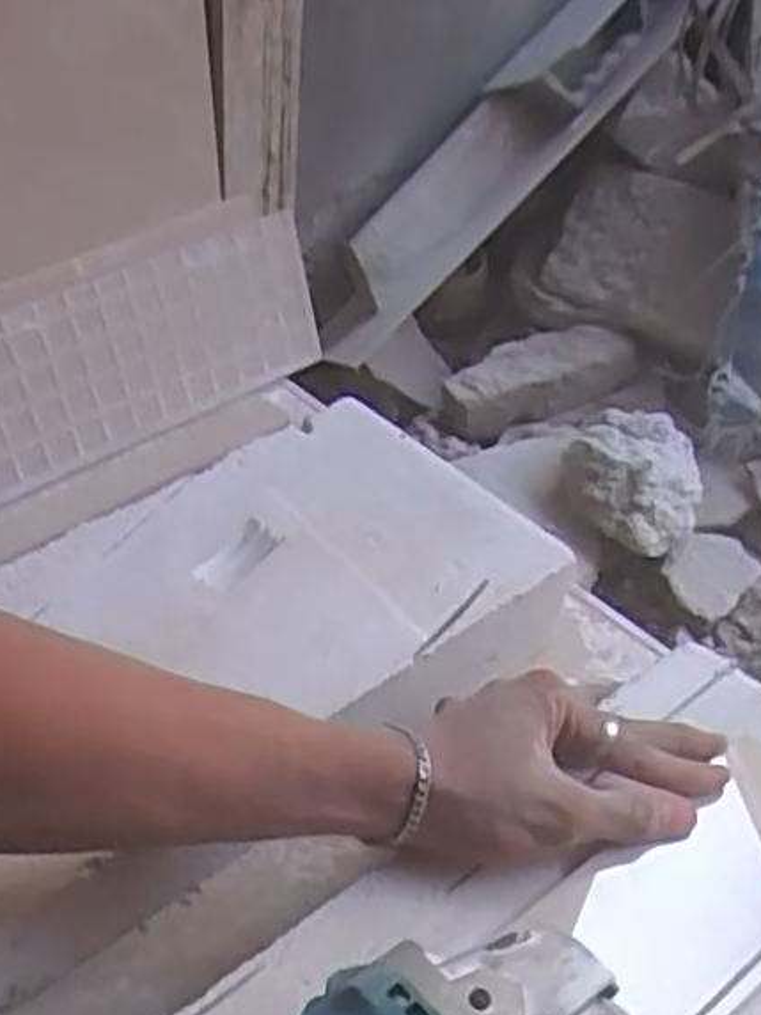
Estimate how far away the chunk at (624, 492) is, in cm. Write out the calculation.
Opposite edges: (638, 410), (638, 556)
True size ≈ 11.0 cm
Size in the image = 556 - 410 = 146 px
Focal length ≈ 1100 px
Depth = focal length × true size / size in the image = 1100 × 11.0 / 146 = 82.9 cm
